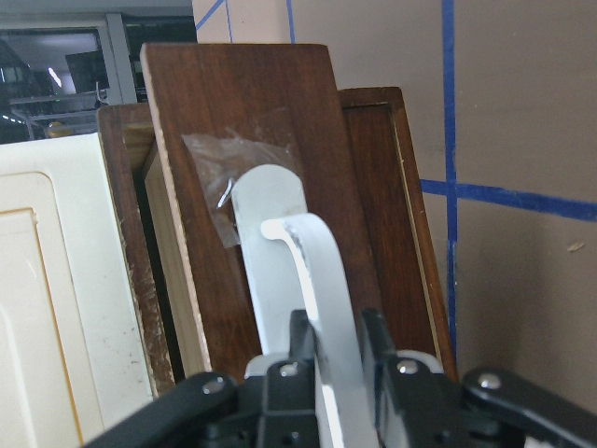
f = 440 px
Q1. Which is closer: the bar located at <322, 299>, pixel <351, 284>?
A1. bar located at <322, 299>

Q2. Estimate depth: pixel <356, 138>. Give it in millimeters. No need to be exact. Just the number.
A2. 307

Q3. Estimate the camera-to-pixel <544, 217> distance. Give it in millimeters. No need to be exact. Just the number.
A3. 235

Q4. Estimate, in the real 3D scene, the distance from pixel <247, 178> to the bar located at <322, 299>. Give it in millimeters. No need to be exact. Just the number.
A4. 60

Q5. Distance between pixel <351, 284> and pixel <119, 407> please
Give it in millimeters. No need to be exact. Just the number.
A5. 154

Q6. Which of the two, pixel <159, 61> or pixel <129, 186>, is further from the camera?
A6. pixel <129, 186>

